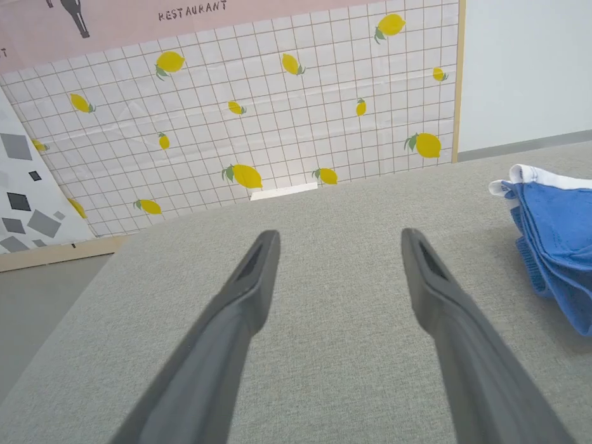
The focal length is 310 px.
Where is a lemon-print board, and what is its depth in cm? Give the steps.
Pixel: (189, 119)
Opposite edges: (36, 148), (456, 55)
Apparent size = sqrt((456 - 36)**2 + (148 - 55)**2) = 430 px
Actual size ~ 126.3 cm
Depth = focal length * actual size / apparent size = 310 * 126.3 / 430 = 91.1 cm
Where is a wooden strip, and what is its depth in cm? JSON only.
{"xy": [459, 83], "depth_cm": 90.6}
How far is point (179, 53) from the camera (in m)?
0.804
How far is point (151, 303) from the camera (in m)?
0.336
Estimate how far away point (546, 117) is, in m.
1.160
